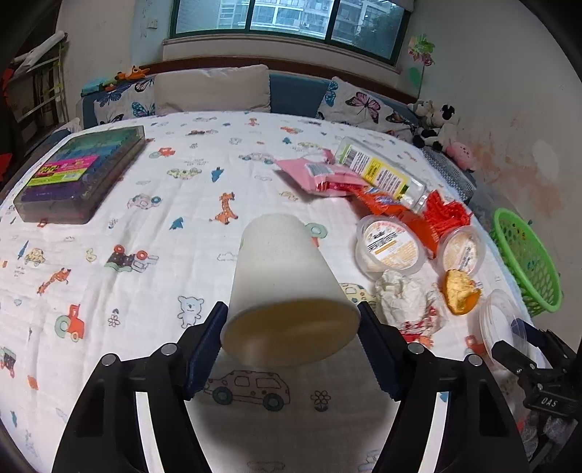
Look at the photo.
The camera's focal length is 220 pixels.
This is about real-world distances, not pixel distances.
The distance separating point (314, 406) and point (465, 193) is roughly 115 cm.
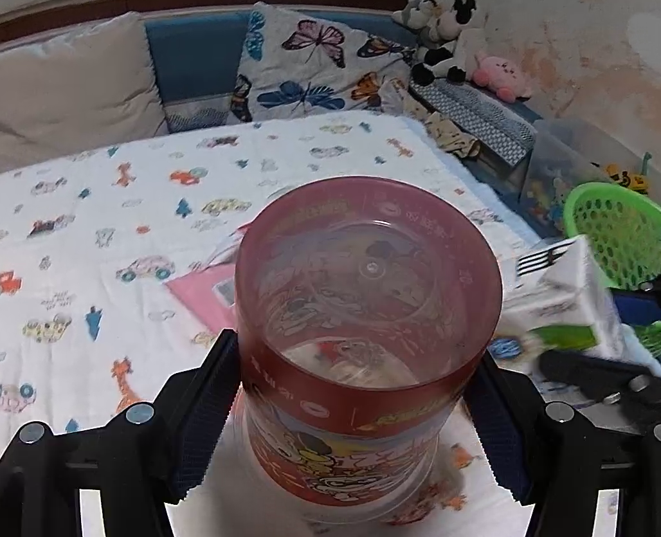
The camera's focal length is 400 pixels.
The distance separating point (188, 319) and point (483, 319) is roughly 27 cm.
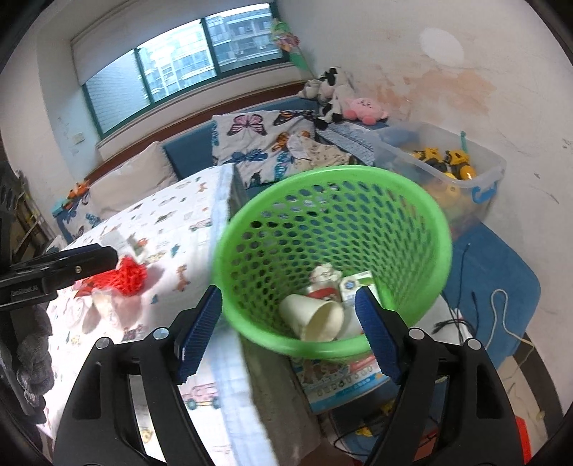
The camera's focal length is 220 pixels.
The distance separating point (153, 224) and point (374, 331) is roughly 48 cm.
